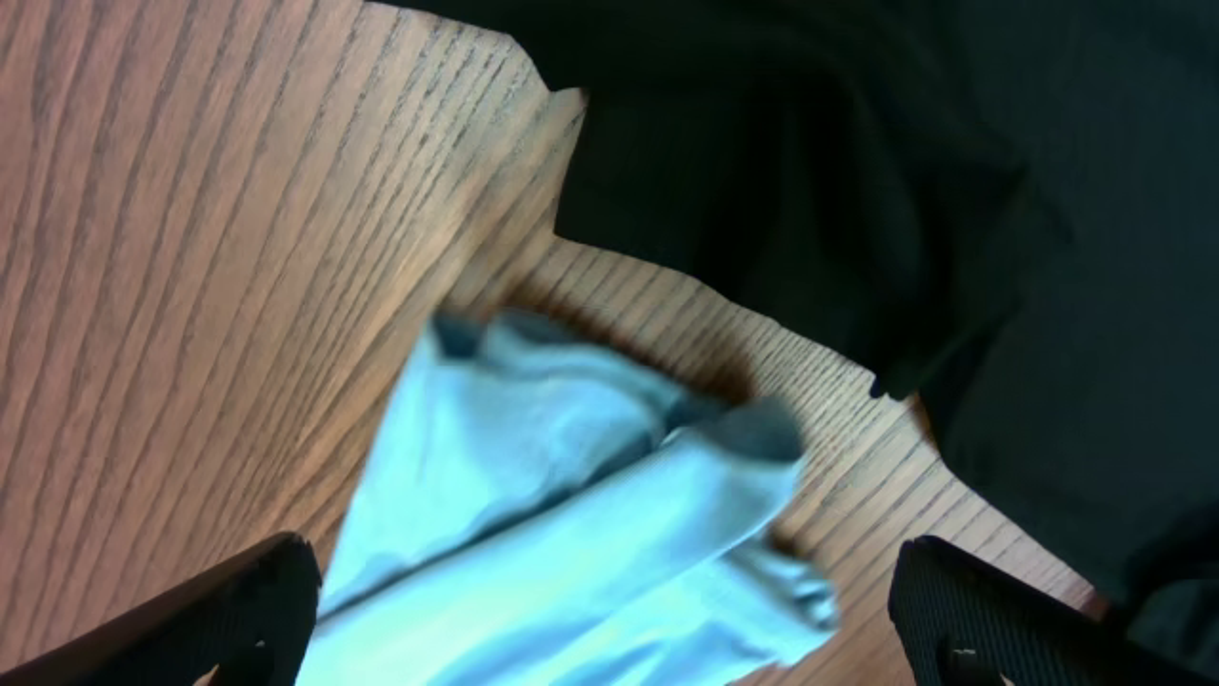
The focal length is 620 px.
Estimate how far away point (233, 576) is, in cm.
7.5
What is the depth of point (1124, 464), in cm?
22.2
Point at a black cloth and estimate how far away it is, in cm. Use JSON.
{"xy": [920, 168], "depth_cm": 15.9}
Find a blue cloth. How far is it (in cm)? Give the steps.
Position in the image: (557, 559)
Edge pixels: (356, 499), (790, 497)
Apparent size = sqrt((790 - 356)^2 + (499 - 497)^2) = 434 px
Physical size: about 15.4 cm
Distance from the camera = focal length * physical size / apparent size = 620 * 15.4 / 434 = 22.0 cm
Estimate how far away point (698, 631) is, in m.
0.24
